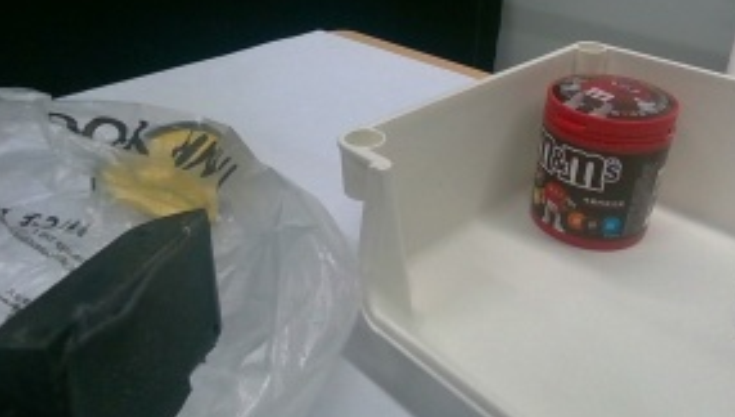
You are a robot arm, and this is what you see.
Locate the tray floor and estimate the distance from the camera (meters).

(556, 328), 0.240 m

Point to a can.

(605, 163)

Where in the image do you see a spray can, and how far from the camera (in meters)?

I don't see the spray can anywhere in the frame.

